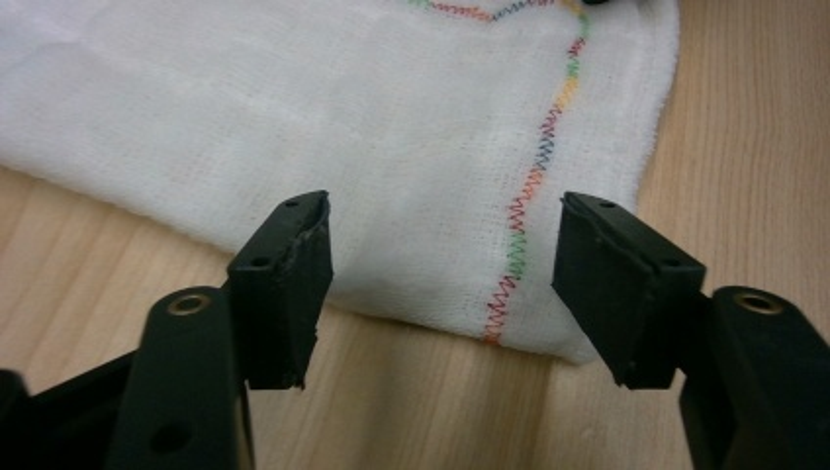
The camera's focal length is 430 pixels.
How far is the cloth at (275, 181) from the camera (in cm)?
13.3
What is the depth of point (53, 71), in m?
0.142
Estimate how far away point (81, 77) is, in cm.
14.3
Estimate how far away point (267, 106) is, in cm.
13.9
